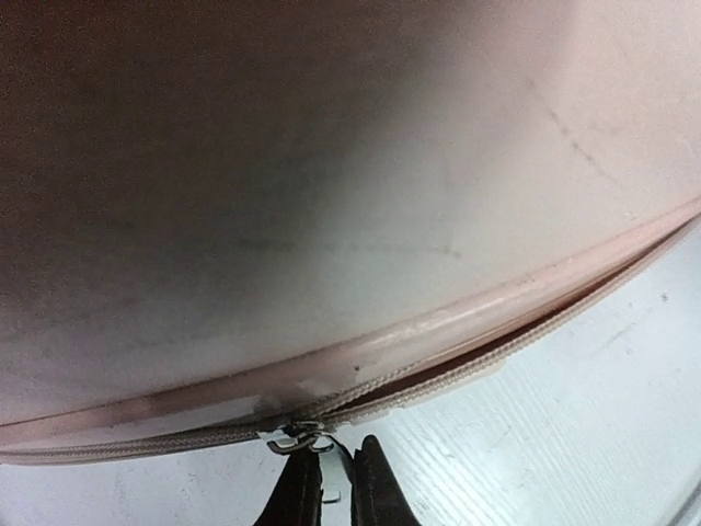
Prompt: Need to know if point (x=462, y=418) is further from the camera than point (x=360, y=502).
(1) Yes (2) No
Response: (1) Yes

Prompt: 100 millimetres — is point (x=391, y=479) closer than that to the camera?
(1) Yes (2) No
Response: (1) Yes

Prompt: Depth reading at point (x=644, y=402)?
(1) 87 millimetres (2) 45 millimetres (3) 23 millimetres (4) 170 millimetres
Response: (4) 170 millimetres

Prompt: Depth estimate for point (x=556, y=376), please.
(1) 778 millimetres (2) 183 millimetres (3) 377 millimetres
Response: (2) 183 millimetres

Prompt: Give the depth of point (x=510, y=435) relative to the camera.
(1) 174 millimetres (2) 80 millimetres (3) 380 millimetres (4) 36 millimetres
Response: (1) 174 millimetres

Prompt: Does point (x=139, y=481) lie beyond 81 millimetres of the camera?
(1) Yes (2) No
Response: (1) Yes

